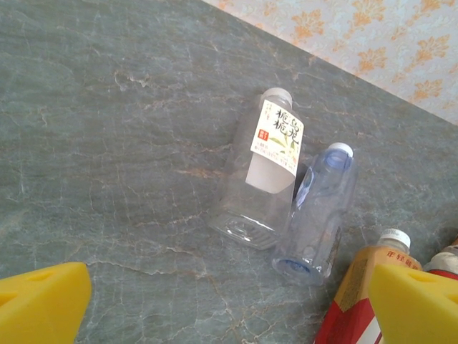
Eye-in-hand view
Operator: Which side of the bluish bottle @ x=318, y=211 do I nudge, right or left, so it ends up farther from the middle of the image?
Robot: left
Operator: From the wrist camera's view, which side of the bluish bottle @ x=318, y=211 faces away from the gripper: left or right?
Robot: right
